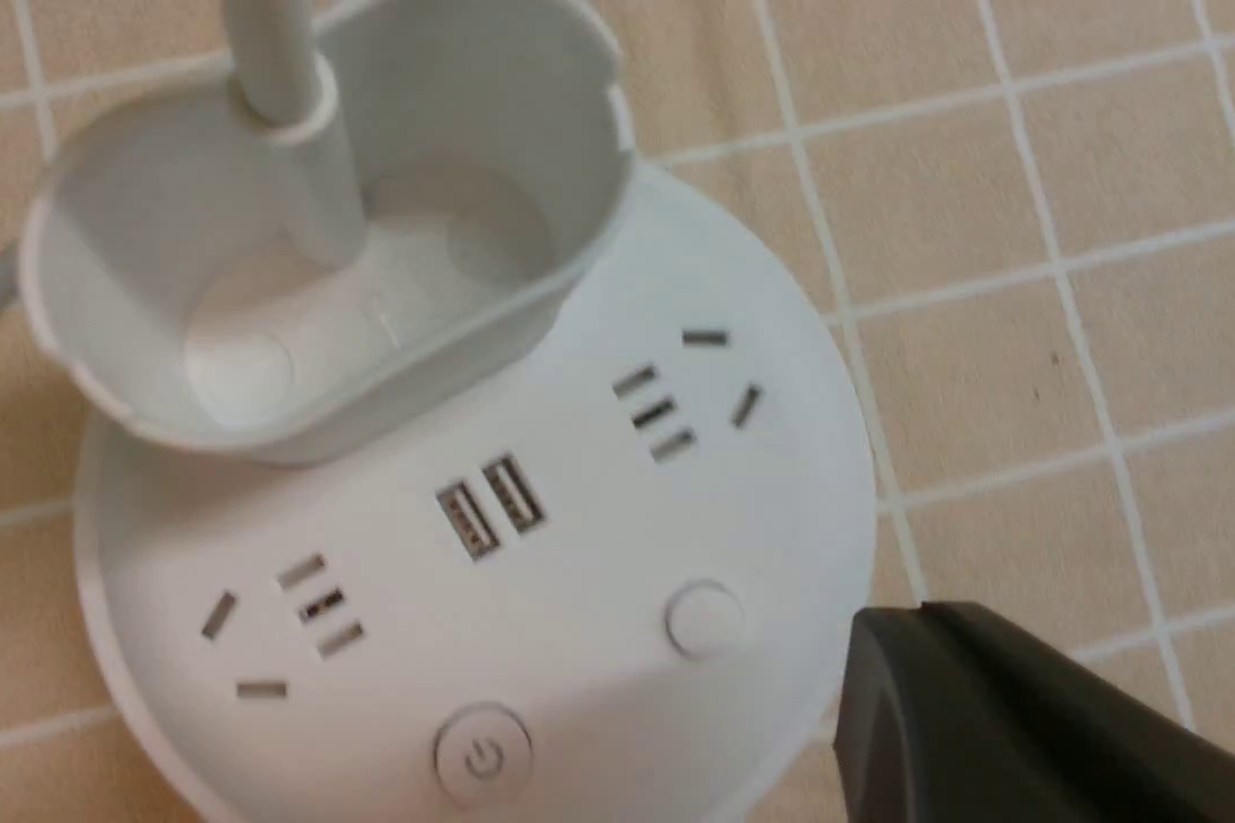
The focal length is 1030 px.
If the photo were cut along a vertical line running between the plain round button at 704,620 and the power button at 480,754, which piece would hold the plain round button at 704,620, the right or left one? right
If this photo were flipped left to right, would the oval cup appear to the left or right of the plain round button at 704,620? right
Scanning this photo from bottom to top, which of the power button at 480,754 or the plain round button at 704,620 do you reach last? the plain round button
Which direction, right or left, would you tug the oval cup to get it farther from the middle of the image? left
